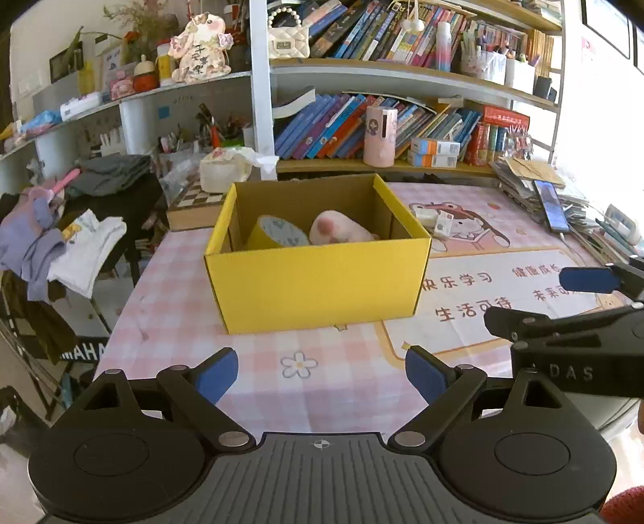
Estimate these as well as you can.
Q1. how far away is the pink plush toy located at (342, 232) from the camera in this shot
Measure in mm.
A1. 423 mm.

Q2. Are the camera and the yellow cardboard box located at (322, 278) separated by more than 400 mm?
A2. No.

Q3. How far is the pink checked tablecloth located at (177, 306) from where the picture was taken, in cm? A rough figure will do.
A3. 39 cm.

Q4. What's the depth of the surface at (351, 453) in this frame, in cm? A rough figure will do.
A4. 6 cm.

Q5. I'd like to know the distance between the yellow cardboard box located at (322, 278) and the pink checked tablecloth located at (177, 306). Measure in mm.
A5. 224 mm.

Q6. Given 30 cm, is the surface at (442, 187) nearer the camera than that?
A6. No.

